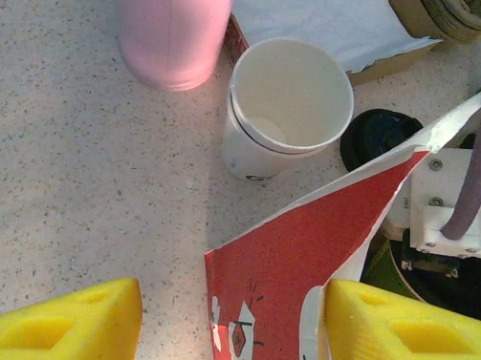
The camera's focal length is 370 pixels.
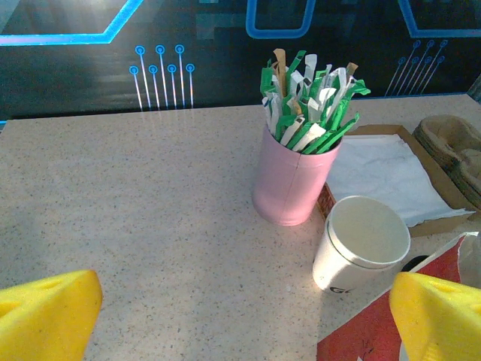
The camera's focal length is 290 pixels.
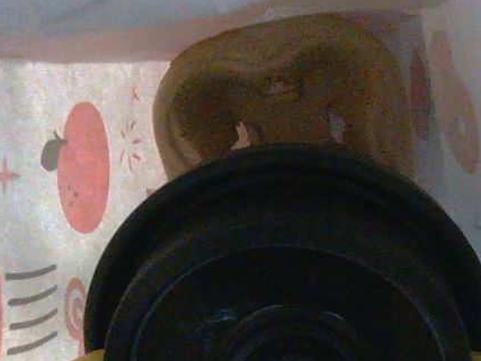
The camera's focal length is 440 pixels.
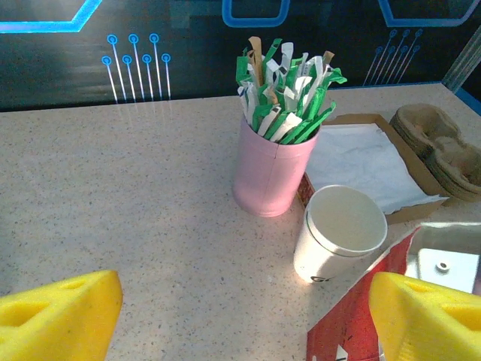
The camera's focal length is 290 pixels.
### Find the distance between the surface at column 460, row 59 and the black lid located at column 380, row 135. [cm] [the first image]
roughly 20.0 centimetres

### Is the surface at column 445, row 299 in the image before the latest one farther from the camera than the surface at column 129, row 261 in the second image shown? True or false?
false

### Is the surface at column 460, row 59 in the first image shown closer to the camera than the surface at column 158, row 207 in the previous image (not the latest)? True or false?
false

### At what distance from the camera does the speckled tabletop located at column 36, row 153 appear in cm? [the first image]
roughly 33.0 centimetres

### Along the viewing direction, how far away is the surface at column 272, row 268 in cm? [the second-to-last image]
roughly 7.3 centimetres

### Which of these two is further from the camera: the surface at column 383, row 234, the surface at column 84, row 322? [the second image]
the surface at column 383, row 234

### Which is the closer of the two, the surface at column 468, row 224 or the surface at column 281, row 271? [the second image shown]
the surface at column 281, row 271

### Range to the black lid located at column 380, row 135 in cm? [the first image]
roughly 37.7 centimetres

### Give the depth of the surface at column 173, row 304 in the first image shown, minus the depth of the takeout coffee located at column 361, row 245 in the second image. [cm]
-6.6 centimetres

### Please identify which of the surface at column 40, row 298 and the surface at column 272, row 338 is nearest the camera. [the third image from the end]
the surface at column 40, row 298

